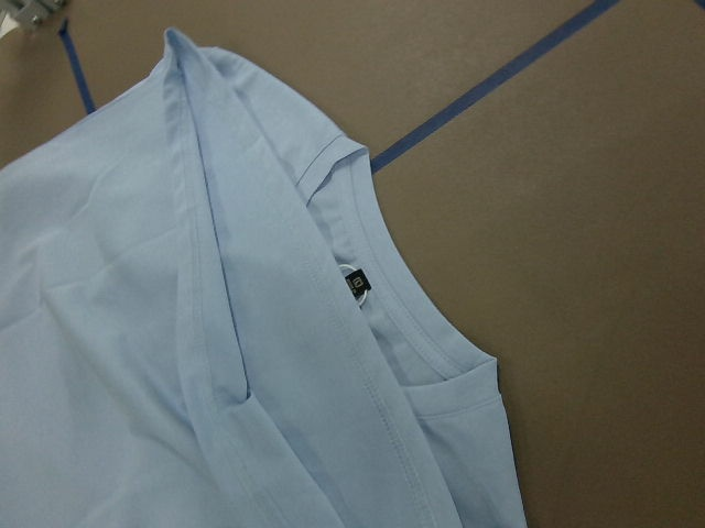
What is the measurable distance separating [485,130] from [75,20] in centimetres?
44.2

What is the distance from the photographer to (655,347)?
25.2 centimetres

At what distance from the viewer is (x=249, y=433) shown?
0.313 metres

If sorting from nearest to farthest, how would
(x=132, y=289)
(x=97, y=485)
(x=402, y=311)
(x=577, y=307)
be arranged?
(x=577, y=307), (x=402, y=311), (x=97, y=485), (x=132, y=289)

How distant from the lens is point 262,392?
31.9 cm

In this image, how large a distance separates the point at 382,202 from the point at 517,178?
8.3cm

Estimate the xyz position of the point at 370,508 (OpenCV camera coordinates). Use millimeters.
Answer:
(9, 134, 275)

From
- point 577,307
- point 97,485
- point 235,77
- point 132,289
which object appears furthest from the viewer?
point 235,77

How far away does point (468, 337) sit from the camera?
11.26 inches

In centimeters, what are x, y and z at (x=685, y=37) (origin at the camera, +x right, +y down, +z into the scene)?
(18.9, -12.8, 28.8)

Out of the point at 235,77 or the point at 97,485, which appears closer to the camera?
the point at 97,485

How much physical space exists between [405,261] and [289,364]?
0.319 feet

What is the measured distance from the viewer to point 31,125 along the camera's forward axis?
489mm

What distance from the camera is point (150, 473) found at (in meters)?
0.329

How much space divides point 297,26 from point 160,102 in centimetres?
13.3

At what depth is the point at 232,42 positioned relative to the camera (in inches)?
16.56

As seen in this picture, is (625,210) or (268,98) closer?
(625,210)

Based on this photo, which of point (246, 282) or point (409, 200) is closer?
point (409, 200)

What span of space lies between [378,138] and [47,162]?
1.044ft

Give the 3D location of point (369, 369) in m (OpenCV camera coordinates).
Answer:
(0.009, 0.063, 0.298)

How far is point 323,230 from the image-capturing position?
0.339 m

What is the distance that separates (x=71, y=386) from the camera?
0.376m

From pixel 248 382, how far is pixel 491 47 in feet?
0.877
